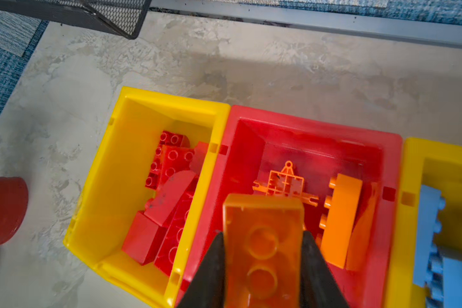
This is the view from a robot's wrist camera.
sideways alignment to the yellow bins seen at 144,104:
left by 0.121 meters
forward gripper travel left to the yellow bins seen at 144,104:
0.143 meters
